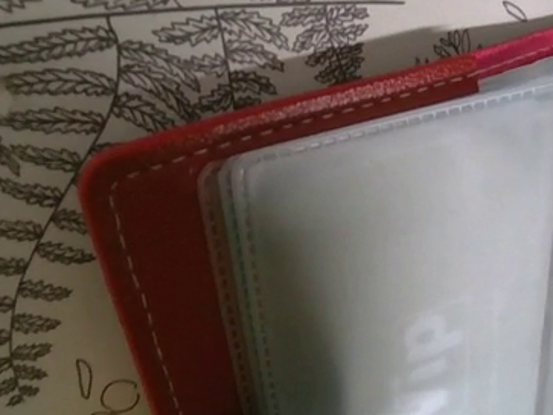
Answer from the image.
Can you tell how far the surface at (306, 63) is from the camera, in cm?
8.3 cm
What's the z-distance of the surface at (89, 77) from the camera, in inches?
2.9 in
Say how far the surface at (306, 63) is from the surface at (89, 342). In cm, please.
5.0 cm
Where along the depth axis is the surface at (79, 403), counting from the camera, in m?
0.088 m
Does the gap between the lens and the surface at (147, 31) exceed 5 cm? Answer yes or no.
Yes
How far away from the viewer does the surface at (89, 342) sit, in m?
0.085 m
